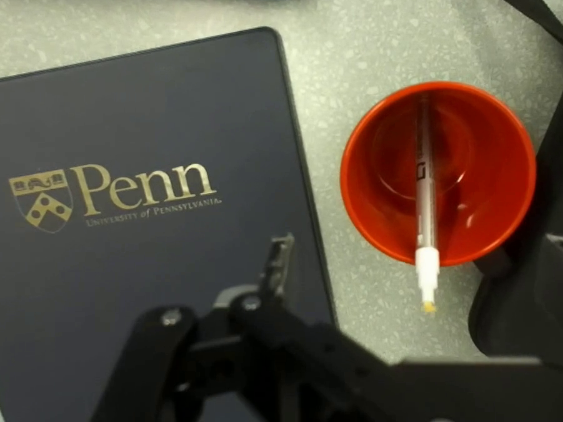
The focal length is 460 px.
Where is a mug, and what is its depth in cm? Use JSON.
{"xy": [503, 175], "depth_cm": 23.3}
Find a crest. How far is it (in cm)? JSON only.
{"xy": [42, 200], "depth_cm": 30.7}
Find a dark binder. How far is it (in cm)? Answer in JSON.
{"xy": [122, 247], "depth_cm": 31.5}
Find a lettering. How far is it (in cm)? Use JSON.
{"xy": [145, 186], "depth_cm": 30.5}
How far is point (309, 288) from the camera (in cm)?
32.1
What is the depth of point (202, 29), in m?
0.291
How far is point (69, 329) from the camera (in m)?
0.330
